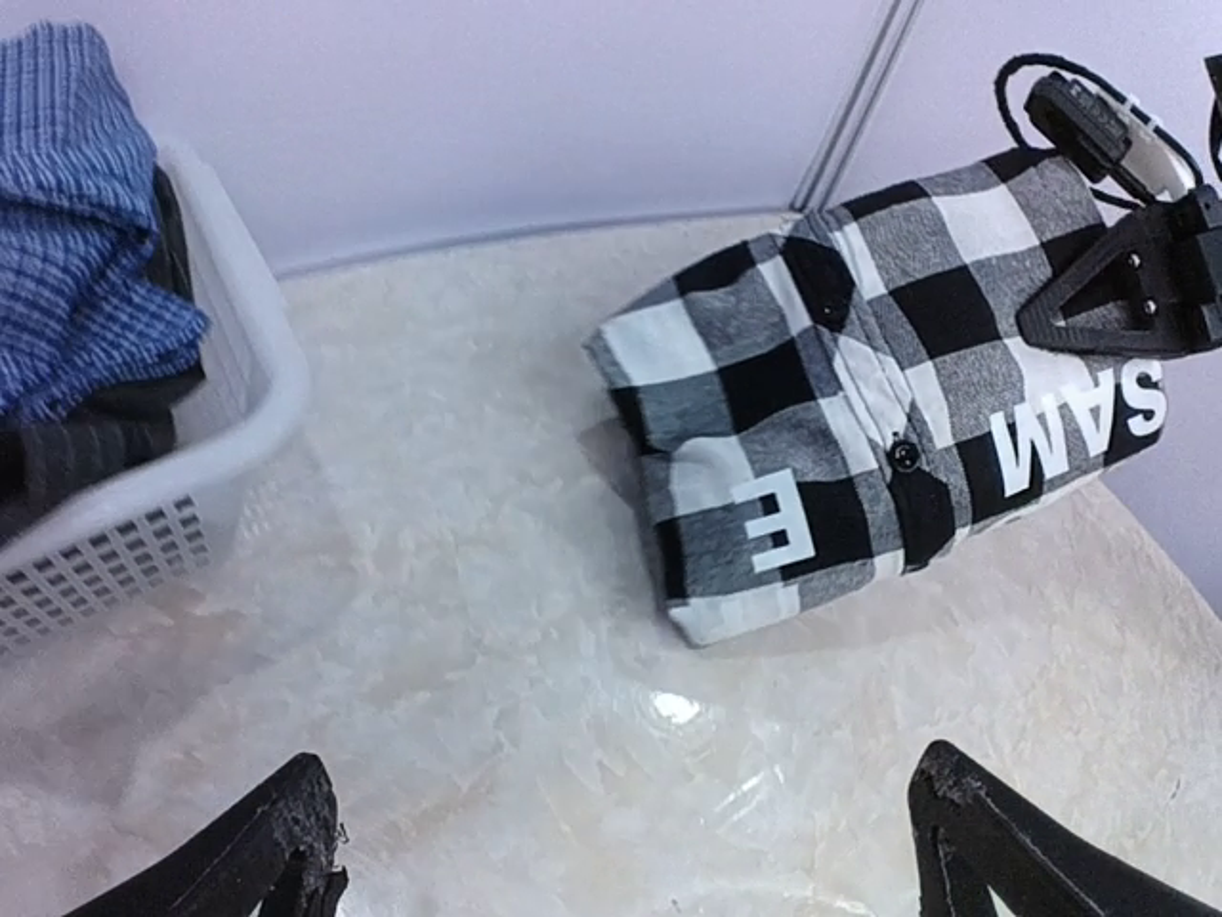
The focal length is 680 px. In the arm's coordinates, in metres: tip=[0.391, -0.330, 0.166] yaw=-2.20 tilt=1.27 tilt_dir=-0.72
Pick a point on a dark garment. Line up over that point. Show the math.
Dark garment: pixel (121, 428)
Spot straight below the gripper: (507, 911)
Gap right in the picture ≈ -0.145 m
Gap up in the picture ≈ 0.099 m
Picture right, in the arm's axes = (cos(yaw), sin(yaw)) = (cos(-2.20), sin(-2.20)) = (-0.589, -0.808)
Picture up, in the arm's axes = (-sin(yaw), cos(yaw)) = (0.808, -0.589)
Move = gap right × picture right + gap up × picture up = -0.145 × (-0.589, -0.808) + 0.099 × (0.808, -0.589) = (0.165, 0.059) m
New position = tip + move = (0.391, -0.330) + (0.165, 0.059) = (0.556, -0.271) m
Length of the move = √(0.165² + 0.059²) = 0.175 m
Lined up before moving (within 0.02 m)? 0.175 ≥ 0.02, so no
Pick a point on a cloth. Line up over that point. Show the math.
Cloth: pixel (837, 405)
Spot straight below the gripper: (507, 911)
Gap right in the picture ≈ 0.104 m
Gap up in the picture ≈ 0.168 m
Picture right, in the arm's axes = (cos(yaw), sin(yaw)) = (cos(-2.20), sin(-2.20)) = (-0.589, -0.808)
Picture up, in the arm's axes = (-sin(yaw), cos(yaw)) = (0.808, -0.589)
Move = gap right × picture right + gap up × picture up = 0.104 × (-0.589, -0.808) + 0.168 × (0.808, -0.589) = (0.074, -0.183) m
New position = tip + move = (0.391, -0.330) + (0.074, -0.183) = (0.465, -0.513) m
Length of the move = √(0.074² + (-0.183)²) = 0.197 m
Lined up before moving (within 0.02 m)? 0.197 ≥ 0.02, so no
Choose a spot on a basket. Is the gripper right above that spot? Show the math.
Basket: pixel (176, 539)
Spot straight below the gripper: (507, 911)
Gap right in the picture ≈ -0.131 m
Gap up in the picture ≈ 0.091 m
Picture right, in the arm's axes = (cos(yaw), sin(yaw)) = (cos(-2.20), sin(-2.20)) = (-0.589, -0.808)
Picture up, in the arm's axes = (-sin(yaw), cos(yaw)) = (0.808, -0.589)
Move = gap right × picture right + gap up × picture up = -0.131 × (-0.589, -0.808) + 0.091 × (0.808, -0.589) = (0.151, 0.052) m
New position = tip + move = (0.391, -0.330) + (0.151, 0.052) = (0.542, -0.278) m
Length of the move = √(0.151² + 0.052²) = 0.160 m
Lined up (within 0.02 m)? 0.160 ≥ 0.02, so no
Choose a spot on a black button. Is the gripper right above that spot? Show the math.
Black button: pixel (905, 457)
Spot straight below the gripper: (507, 911)
Gap right in the picture ≈ 0.128 m
Gap up in the picture ≈ 0.143 m
Picture right, in the arm's axes = (cos(yaw), sin(yaw)) = (cos(-2.20), sin(-2.20)) = (-0.589, -0.808)
Picture up, in the arm's axes = (-sin(yaw), cos(yaw)) = (0.808, -0.589)
Move = gap right × picture right + gap up × picture up = 0.128 × (-0.589, -0.808) + 0.143 × (0.808, -0.589) = (0.040, -0.188) m
New position = tip + move = (0.391, -0.330) + (0.040, -0.188) = (0.431, -0.518) m
Length of the move = √(0.040² + (-0.188)²) = 0.192 m
Lined up (within 0.02 m)? 0.192 ≥ 0.02, so no
